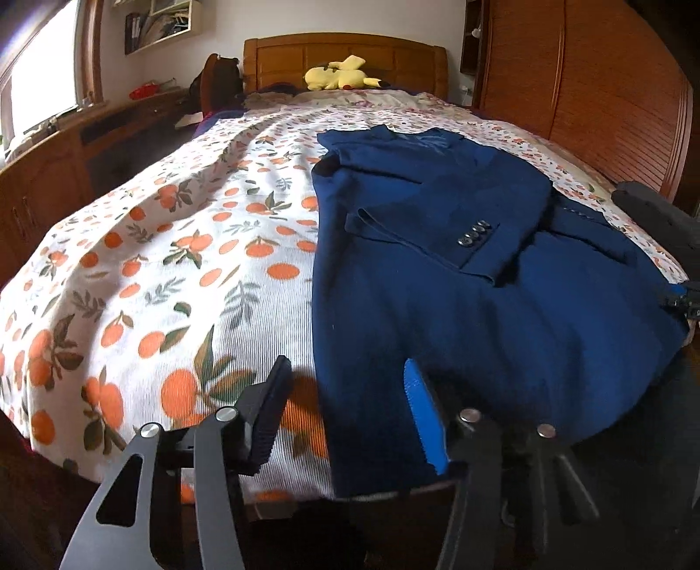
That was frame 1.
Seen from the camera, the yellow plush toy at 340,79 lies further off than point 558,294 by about 112.6 cm.
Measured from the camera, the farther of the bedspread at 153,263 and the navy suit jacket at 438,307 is the bedspread.
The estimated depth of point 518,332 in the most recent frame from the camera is 14.3 cm.
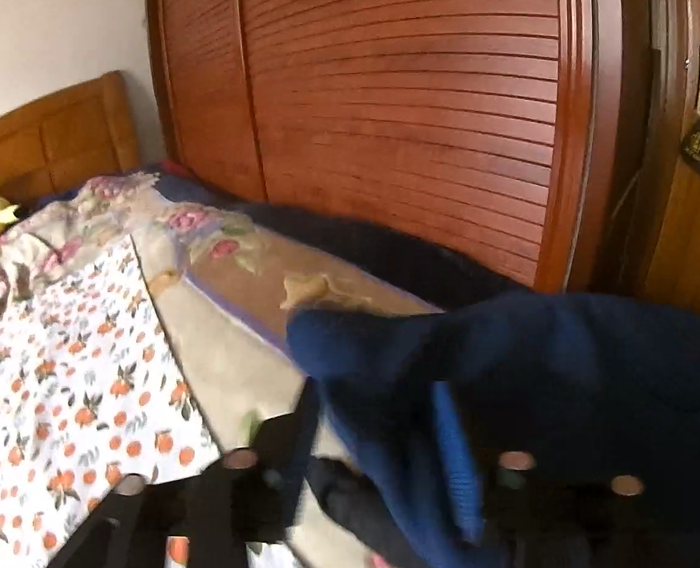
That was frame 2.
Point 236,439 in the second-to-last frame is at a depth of 6.6 cm.
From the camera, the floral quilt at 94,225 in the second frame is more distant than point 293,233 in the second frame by 39.3 cm.
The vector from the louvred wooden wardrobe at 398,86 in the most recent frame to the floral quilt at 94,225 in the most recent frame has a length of 107.3 cm.
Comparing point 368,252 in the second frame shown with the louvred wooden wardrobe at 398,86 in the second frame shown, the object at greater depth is point 368,252 in the second frame shown.
